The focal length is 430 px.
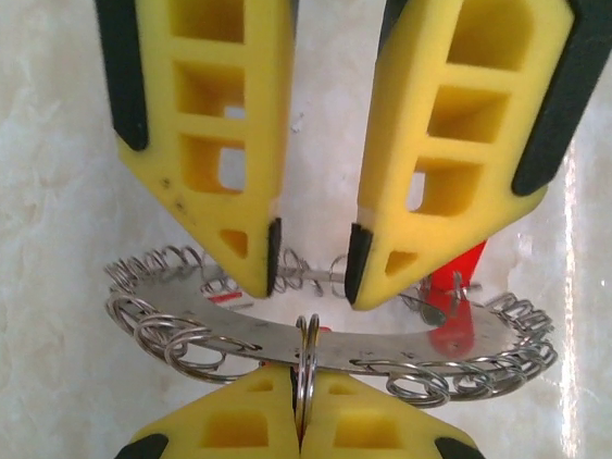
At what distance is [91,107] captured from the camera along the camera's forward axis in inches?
10.68

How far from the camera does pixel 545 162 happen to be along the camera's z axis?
6.6 centimetres

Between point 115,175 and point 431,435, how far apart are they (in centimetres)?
25.2

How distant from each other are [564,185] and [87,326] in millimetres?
285

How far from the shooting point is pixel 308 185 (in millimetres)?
242

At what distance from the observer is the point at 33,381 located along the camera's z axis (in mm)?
270

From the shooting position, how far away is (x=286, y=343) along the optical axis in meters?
0.096

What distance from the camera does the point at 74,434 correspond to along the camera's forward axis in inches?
10.32

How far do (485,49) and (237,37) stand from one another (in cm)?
4.3

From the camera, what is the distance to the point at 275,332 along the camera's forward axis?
0.335 feet

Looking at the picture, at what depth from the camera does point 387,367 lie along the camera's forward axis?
3.58 inches

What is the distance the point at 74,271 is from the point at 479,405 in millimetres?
250

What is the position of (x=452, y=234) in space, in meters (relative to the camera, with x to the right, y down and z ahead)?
(0.025, 0.001, 0.072)

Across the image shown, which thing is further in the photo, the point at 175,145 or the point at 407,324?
the point at 407,324

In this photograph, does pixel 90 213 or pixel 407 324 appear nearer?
pixel 407 324

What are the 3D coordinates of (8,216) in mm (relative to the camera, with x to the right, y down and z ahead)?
(-199, -8, 279)

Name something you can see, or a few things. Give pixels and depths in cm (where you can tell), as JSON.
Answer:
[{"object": "red-headed key", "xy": [461, 269], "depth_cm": 21.7}, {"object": "keyring", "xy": [263, 335]}]

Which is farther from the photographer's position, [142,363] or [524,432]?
[142,363]
